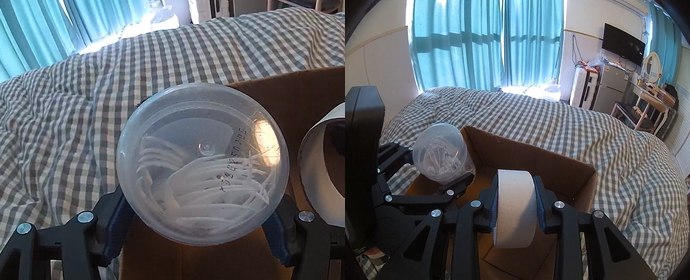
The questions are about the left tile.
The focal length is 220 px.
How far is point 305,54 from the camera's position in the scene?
0.929 feet

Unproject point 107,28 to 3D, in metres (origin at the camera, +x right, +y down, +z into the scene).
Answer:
(-0.691, -1.108, 1.984)

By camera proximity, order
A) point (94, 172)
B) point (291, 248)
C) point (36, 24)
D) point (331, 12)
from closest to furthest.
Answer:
point (291, 248)
point (94, 172)
point (331, 12)
point (36, 24)

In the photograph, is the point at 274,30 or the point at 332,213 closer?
the point at 332,213

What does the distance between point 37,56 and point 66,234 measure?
1.539 metres

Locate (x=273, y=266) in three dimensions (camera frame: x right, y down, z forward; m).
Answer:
(0.088, 0.120, 0.164)

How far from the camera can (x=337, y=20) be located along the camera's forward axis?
0.360 meters

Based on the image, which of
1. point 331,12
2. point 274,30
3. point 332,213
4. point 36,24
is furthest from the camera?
point 36,24

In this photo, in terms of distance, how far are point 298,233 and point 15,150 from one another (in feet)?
1.300

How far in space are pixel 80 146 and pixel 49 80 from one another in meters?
0.261

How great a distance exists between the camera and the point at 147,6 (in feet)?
6.166

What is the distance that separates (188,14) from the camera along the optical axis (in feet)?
6.261

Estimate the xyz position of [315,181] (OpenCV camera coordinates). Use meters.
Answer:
(0.104, 0.033, 0.137)

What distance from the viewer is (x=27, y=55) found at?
3.604 feet

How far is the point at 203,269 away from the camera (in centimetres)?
17.6

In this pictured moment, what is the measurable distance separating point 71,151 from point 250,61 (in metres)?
0.308

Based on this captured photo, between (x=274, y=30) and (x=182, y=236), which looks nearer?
(x=182, y=236)

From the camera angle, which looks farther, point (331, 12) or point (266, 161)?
point (331, 12)

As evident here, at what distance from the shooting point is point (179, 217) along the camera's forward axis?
75 millimetres

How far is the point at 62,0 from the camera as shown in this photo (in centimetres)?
159.3

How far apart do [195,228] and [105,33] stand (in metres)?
2.350

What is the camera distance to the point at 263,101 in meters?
0.165

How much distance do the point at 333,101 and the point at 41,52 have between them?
5.292ft
